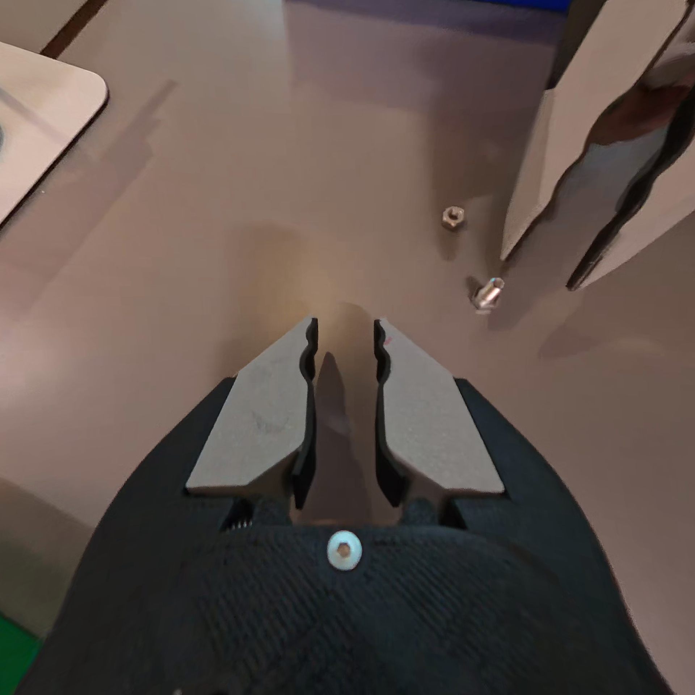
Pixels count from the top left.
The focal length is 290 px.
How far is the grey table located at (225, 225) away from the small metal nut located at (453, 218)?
157 mm
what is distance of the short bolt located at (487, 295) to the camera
168 mm
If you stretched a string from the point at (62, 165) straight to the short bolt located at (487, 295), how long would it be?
326 mm
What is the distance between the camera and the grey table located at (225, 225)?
205 mm
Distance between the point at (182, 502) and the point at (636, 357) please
227 mm
